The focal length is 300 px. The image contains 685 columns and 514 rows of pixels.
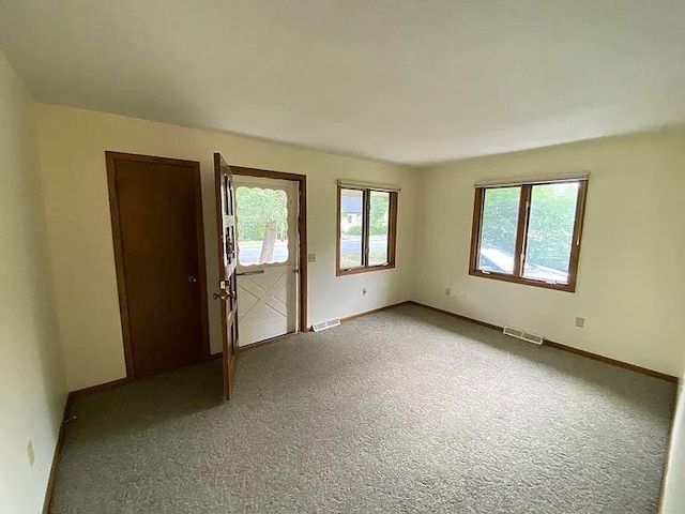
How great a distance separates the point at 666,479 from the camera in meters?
1.65

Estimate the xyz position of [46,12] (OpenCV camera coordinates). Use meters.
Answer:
(-1.16, -0.96, 1.17)

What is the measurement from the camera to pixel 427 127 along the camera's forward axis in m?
2.59

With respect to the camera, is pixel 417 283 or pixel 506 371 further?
pixel 417 283

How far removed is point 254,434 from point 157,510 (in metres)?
0.64

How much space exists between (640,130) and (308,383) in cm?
368

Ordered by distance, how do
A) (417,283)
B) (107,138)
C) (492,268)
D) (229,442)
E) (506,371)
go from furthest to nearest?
(417,283) → (492,268) → (506,371) → (107,138) → (229,442)

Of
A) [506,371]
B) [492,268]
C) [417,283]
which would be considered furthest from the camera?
[417,283]

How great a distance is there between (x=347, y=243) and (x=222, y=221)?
2264 mm

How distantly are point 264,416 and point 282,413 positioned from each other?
0.13m

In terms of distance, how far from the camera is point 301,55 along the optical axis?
1.47 m

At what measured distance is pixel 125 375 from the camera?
2.67m

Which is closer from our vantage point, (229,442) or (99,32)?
(99,32)

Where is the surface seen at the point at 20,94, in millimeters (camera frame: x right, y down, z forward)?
(-1923, -970, 1792)

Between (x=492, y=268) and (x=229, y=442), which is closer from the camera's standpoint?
(x=229, y=442)

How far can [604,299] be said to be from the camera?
10.4 feet

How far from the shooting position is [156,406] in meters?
2.37

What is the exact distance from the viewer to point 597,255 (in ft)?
10.4

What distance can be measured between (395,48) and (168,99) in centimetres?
160

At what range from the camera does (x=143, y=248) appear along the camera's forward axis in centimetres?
264

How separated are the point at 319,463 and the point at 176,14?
2374mm

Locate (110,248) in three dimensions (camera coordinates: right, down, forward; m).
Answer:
(-1.92, -0.07, 2.48)

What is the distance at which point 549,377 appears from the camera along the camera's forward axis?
113 inches
